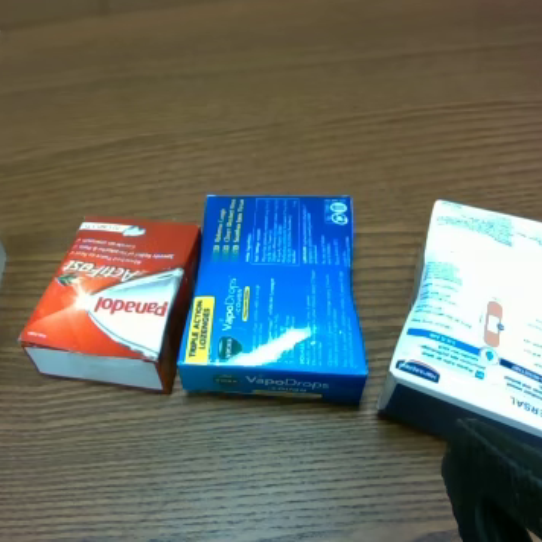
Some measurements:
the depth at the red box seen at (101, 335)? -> about 22.8 cm
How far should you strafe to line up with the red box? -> left by 4.7 cm
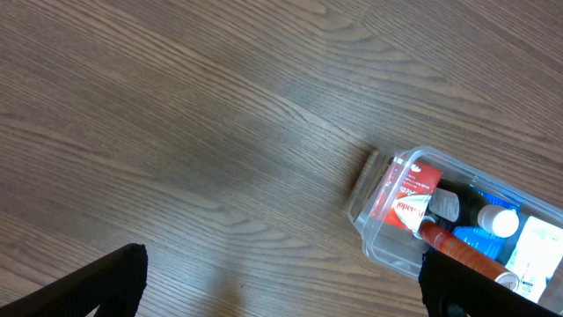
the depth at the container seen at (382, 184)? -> about 31.9 cm
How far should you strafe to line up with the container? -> right by 11.1 cm
